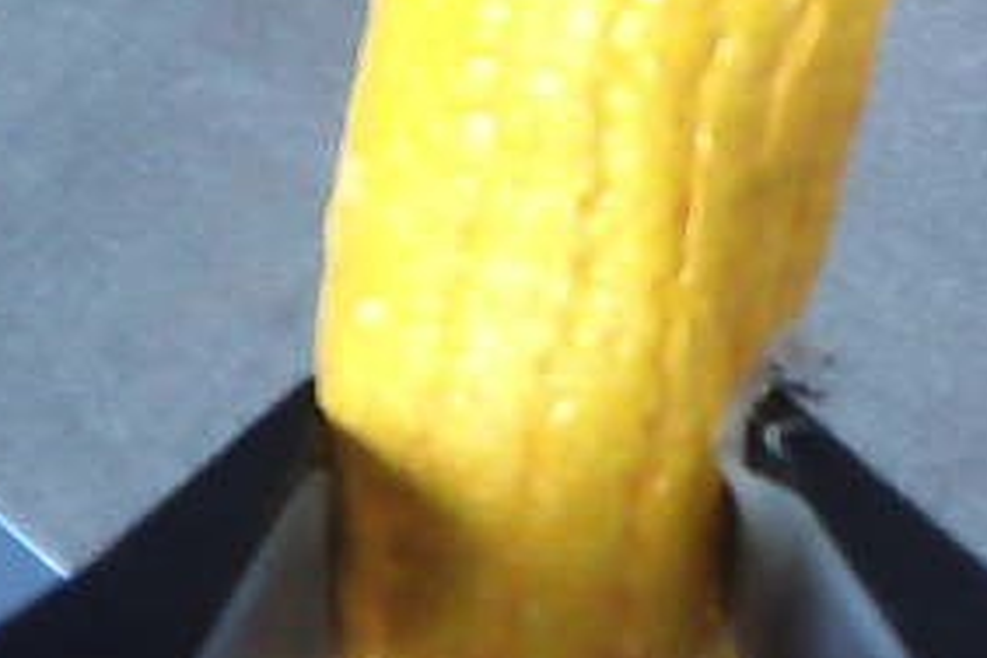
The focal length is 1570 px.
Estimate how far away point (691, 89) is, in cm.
10.7
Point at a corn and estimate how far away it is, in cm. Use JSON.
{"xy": [631, 85], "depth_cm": 10.6}
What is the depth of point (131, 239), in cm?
40.5
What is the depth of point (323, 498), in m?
0.112
